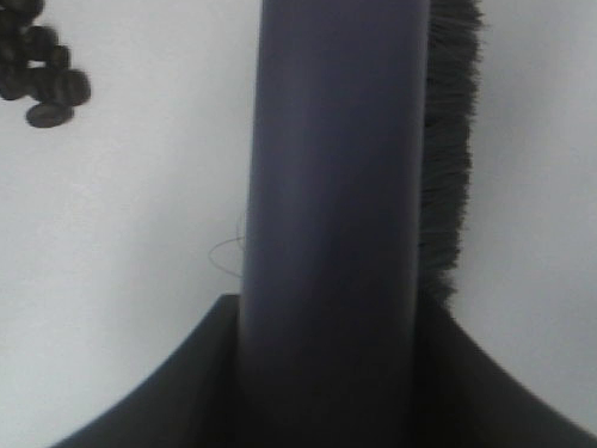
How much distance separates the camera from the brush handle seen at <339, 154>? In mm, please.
The brush handle seen at <339, 154> appears at a camera distance of 85 millimeters.
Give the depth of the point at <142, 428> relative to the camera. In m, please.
The point at <142, 428> is at a depth of 0.075 meters.
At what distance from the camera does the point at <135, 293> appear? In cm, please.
The camera is separated from the point at <135, 293> by 17.8 centimeters.
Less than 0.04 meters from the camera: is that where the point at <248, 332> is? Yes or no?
No
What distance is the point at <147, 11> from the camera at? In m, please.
In this image, the depth of the point at <147, 11> is roughly 0.161 meters.
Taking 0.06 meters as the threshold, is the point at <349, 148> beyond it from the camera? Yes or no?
Yes
